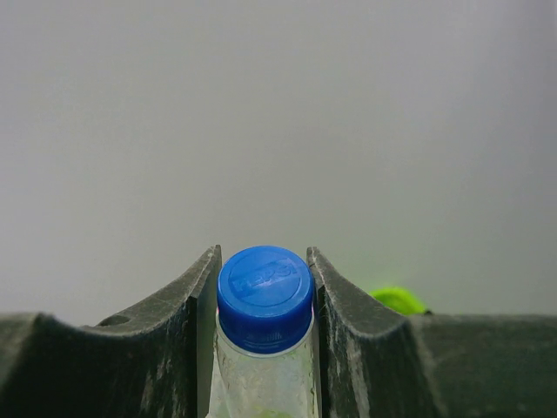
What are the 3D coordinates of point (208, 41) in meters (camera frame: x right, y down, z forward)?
(-0.100, -0.233, 0.464)

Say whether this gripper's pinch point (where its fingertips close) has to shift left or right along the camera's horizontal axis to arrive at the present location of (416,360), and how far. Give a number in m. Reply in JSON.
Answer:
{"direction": "right", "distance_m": 0.022}

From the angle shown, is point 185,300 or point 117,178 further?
point 117,178

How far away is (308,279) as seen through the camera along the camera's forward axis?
4.18 inches

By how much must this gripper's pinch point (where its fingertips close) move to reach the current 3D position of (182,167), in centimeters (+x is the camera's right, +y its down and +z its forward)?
(-14.2, -8.5, 35.9)

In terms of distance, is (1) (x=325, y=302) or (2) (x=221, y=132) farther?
(2) (x=221, y=132)

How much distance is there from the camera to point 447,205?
0.597m

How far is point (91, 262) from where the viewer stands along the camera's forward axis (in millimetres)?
539

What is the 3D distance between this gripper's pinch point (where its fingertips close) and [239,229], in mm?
408

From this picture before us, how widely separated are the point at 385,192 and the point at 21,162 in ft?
1.864

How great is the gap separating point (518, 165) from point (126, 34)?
0.635 meters

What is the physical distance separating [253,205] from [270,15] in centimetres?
27.7

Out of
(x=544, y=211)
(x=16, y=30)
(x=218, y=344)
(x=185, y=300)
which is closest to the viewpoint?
(x=185, y=300)

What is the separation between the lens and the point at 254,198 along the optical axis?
1.795 ft

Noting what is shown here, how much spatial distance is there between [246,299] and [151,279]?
1.659 ft

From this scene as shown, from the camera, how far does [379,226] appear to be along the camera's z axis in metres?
0.614

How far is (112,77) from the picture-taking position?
46.1 centimetres

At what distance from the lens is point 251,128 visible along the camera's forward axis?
0.512 metres

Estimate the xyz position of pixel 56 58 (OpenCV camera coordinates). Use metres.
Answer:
(-0.300, -0.203, 0.449)

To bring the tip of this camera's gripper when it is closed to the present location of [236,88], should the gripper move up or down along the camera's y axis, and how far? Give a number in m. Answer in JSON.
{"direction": "up", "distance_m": 0.196}

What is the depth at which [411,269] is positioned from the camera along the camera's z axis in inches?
24.71

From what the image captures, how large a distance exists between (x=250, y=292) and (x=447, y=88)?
1.830 ft

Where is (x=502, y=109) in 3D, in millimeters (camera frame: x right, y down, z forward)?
(359, -166, 546)

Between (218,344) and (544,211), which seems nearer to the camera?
(218,344)

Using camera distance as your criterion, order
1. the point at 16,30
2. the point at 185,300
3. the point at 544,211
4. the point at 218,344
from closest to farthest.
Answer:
1. the point at 185,300
2. the point at 218,344
3. the point at 16,30
4. the point at 544,211

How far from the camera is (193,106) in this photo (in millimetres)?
487

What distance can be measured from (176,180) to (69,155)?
154 mm
